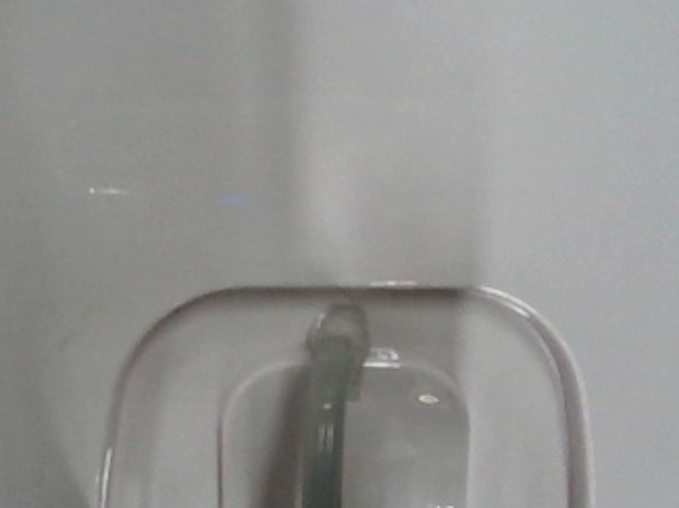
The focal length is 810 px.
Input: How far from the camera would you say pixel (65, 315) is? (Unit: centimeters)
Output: The depth of pixel (65, 315) is 14.8 centimeters.
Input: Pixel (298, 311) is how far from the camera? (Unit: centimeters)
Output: The estimated depth of pixel (298, 311) from the camera is 15.3 centimeters.
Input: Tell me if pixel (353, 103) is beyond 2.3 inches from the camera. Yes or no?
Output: Yes
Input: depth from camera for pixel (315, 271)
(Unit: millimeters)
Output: The depth of pixel (315, 271) is 150 millimeters.
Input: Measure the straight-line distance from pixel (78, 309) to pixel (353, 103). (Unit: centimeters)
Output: Measured in 3D, the distance from pixel (78, 309) to pixel (353, 103) is 6.3 centimeters.
